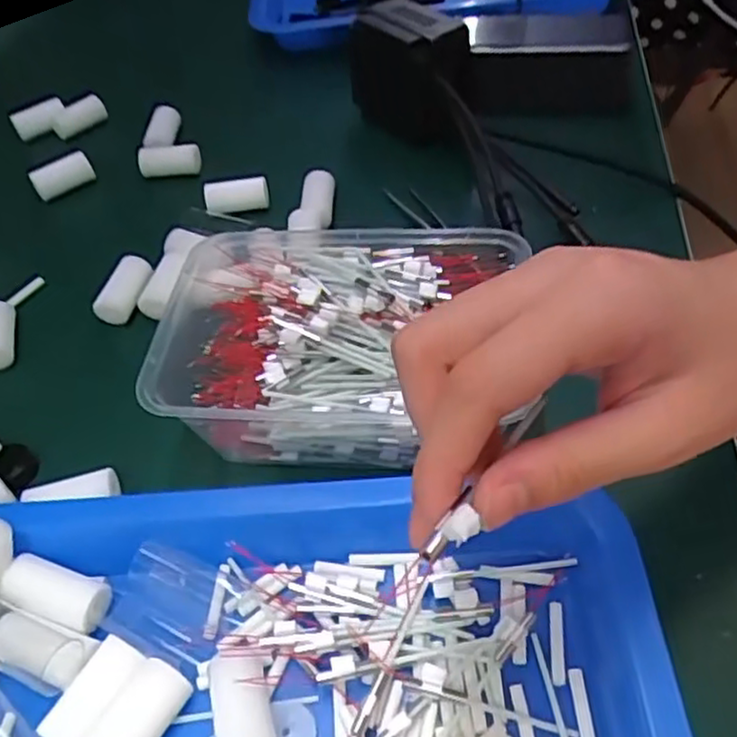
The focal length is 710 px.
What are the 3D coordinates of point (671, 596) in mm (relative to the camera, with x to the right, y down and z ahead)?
(122, 92, 286)

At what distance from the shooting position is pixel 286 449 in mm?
326

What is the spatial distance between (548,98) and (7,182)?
16.10 inches

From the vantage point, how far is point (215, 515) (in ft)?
0.96

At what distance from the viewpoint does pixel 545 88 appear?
0.51m

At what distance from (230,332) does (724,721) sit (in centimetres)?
26.1

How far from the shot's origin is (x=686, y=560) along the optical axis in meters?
0.29

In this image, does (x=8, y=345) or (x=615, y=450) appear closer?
(x=615, y=450)

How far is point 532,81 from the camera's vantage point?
0.51m

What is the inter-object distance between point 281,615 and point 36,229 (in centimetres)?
34.5

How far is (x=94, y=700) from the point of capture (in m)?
0.26

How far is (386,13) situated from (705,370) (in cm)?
38.1

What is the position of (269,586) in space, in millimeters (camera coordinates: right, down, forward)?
(-41, 91, 295)

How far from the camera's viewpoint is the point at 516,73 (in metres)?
0.51

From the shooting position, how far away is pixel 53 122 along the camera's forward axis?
55.3 centimetres

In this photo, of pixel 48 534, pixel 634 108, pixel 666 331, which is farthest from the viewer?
pixel 634 108

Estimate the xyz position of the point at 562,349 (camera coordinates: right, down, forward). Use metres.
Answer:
(0.047, -0.004, 0.171)

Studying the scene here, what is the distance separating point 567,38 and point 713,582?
0.37 metres

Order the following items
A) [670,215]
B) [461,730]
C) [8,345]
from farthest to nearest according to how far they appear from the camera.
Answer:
[670,215], [8,345], [461,730]

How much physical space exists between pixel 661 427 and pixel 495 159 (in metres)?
0.30

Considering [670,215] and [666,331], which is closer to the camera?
[666,331]

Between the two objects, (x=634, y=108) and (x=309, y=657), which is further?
(x=634, y=108)

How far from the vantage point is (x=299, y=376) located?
0.33 metres
